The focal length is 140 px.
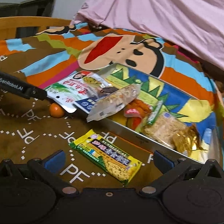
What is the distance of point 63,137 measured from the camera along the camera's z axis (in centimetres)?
21.0

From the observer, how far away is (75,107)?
0.247 m

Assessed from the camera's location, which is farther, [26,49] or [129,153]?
[26,49]

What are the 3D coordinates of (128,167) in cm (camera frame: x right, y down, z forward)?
(2.5, 8.1, 18.8)

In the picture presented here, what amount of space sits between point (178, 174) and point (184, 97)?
1.240 feet

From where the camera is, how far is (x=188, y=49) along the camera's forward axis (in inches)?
19.90

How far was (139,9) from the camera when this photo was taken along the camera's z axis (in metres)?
0.617

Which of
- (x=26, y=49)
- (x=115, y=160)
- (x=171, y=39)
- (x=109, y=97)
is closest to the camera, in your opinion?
(x=115, y=160)

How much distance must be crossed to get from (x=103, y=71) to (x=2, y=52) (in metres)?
0.370

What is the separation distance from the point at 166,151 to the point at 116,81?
26.3 centimetres

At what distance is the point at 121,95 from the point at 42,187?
0.206 meters

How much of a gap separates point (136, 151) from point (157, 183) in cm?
17.7

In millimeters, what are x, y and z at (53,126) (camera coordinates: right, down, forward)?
(-103, 26, 224)

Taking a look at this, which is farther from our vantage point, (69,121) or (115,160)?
(69,121)

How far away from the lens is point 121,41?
51.4cm

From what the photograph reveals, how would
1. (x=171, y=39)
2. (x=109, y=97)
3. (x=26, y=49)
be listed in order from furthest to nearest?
(x=171, y=39) → (x=26, y=49) → (x=109, y=97)

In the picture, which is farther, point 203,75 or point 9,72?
point 203,75

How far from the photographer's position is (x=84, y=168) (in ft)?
0.575

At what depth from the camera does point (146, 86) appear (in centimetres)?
40.7

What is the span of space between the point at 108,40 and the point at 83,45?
0.103m

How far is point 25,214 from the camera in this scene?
32mm

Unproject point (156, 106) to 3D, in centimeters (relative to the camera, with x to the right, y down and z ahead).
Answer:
(10.3, -1.3, 30.3)

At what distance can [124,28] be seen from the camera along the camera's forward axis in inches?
25.21
